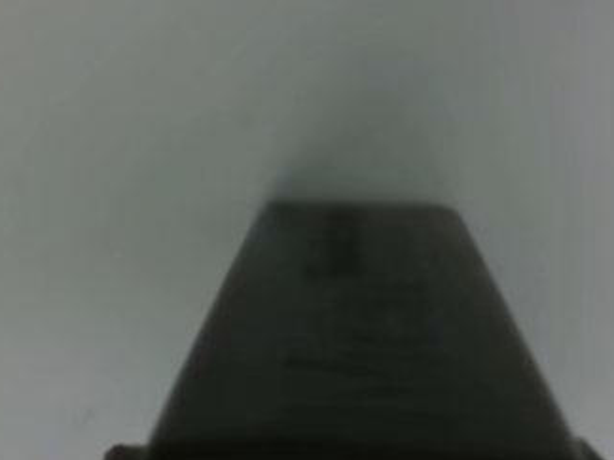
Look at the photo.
> the camera and point [18, 283] less than 84 mm apart? True or false?
false
> the camera and point [342, 194] less than 100 mm apart? True or false?
false
> the camera and point [472, 144] less than 400 mm apart? True or false?
true
